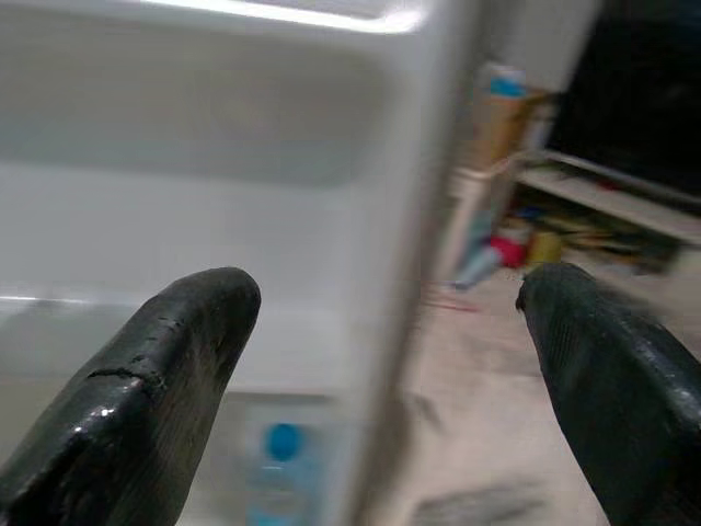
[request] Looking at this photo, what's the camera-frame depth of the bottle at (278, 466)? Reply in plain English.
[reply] The z-distance from the camera to the bottle at (278, 466) is 37.7 centimetres.
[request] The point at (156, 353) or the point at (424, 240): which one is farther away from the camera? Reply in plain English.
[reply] Checking the point at (156, 353) against the point at (424, 240), the farther from the camera turns out to be the point at (424, 240).
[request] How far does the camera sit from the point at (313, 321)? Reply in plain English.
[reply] The camera is separated from the point at (313, 321) by 29.5 centimetres.
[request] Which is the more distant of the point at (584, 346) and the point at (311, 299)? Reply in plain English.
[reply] Comparing how far the point at (584, 346) and the point at (311, 299) are from the camera, the farther is the point at (311, 299).
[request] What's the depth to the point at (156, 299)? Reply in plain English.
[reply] The point at (156, 299) has a depth from the camera of 7.4 centimetres.
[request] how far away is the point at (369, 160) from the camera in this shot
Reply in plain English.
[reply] The distance from the camera to the point at (369, 160) is 22.6 centimetres.
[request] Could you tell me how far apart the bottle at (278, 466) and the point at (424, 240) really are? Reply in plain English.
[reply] As the crow flies, the bottle at (278, 466) to the point at (424, 240) is 27.7 centimetres.
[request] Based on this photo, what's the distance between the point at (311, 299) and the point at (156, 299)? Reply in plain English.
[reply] The real-world distance between the point at (311, 299) and the point at (156, 299) is approximately 22.1 centimetres.
